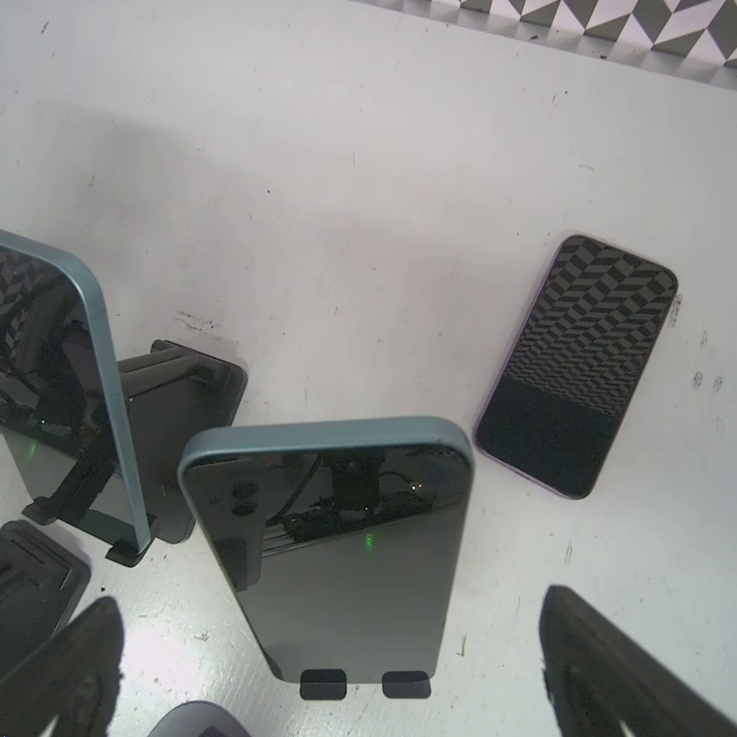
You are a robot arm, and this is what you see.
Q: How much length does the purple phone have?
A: approx. 0.150 m
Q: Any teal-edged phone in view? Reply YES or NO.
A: YES
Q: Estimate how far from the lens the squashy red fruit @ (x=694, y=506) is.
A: I don't see any squashy red fruit in this image.
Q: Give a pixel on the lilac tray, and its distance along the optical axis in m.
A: I can't find the lilac tray in this picture.
